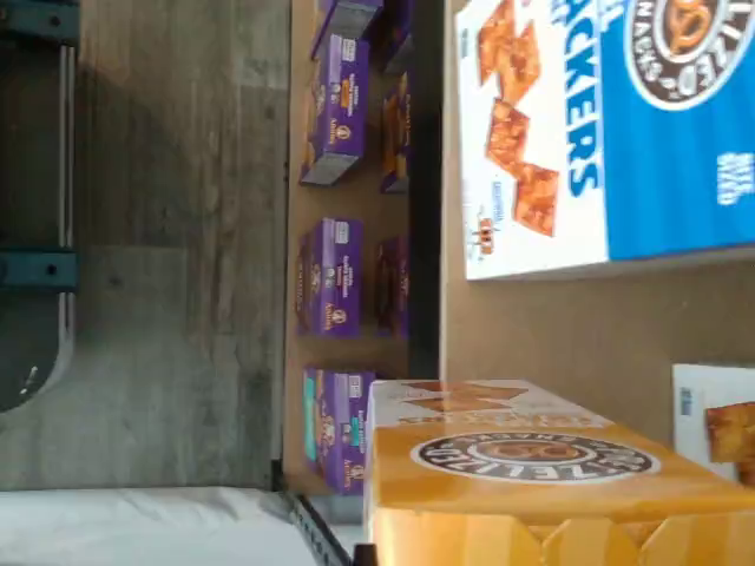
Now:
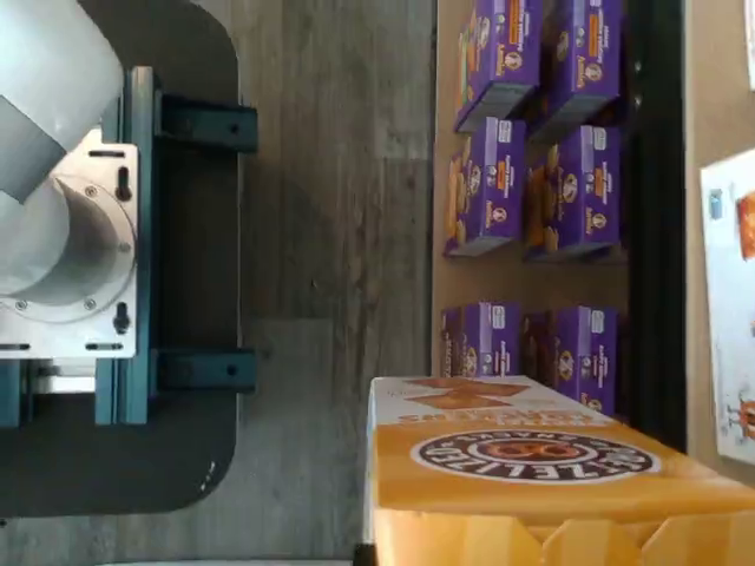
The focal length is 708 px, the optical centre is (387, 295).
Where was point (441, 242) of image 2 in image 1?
[297, 170]
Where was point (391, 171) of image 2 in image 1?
[248, 100]
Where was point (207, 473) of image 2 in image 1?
[26, 379]
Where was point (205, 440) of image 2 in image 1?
[26, 345]
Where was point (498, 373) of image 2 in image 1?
[340, 286]
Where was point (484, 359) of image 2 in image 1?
[327, 273]
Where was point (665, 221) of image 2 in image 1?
[432, 74]
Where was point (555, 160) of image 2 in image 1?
[403, 88]
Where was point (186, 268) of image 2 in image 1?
[4, 167]
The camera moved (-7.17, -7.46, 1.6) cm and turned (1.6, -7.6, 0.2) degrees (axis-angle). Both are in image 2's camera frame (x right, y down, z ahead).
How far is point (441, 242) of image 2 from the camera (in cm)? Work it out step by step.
Same point in image 1: (297, 170)
Lens distortion: small
With the camera's turn undone = (297, 170) rotated by (-1.6, 7.6, -0.2) degrees = (391, 191)
Parallax in y = 191 − 242 = -51 px
Pixels from centre = 191 − 295 = -104 px
Depth = (focal length × move down − pixels from centre × move ahead) / parallax = (708 × (-7.46) − (-104) × 1.6) / (-51) = (-5281.68 − (-166.4)) / (-51) = -5115.28 / (-51) = 100.3 cm
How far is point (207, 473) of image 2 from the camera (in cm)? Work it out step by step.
Same point in image 1: (26, 379)
Lens distortion: small
With the camera's turn undone = (26, 379) rotated by (-1.6, 7.6, -0.2) degrees = (137, 395)
Parallax in y = 395 − 473 = -78 px
Pixels from centre = 395 − 295 = 100 px
Depth = (focal length × move down − pixels from centre × move ahead) / parallax = (708 × (-7.46) − 100 × 1.6) / (-78) = (-5281.68 − 160) / (-78) = -5441.68 / (-78) = 69.8 cm
